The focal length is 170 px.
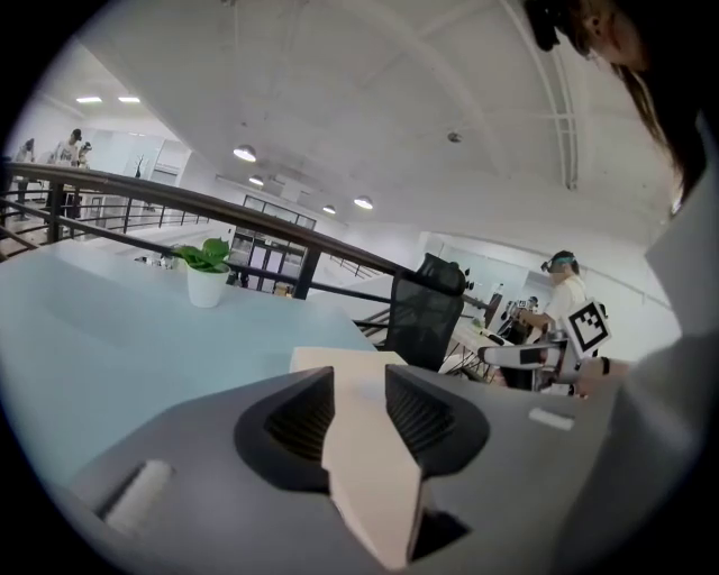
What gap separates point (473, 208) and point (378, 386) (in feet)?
12.107

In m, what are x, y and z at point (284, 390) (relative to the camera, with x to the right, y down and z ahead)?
(-0.035, 0.047, 0.064)

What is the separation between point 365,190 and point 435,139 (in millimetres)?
2906

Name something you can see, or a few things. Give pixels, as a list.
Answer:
- dark railing (169, 202)

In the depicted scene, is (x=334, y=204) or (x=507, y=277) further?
(x=334, y=204)

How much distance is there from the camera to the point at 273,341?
33.2 cm

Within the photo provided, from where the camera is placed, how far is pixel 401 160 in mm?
3146

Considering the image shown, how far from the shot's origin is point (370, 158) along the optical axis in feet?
11.244

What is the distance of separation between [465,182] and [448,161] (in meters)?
0.620

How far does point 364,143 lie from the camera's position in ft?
9.673

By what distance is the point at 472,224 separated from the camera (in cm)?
276.8

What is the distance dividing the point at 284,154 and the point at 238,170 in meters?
1.788

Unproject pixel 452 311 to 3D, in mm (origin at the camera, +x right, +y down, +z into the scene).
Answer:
(528, 164, 928)

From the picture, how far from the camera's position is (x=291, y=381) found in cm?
7.3

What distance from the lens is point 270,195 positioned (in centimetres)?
512.3

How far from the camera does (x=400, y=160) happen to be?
3.156m

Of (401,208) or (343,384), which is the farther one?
(401,208)

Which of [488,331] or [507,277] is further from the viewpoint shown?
[507,277]
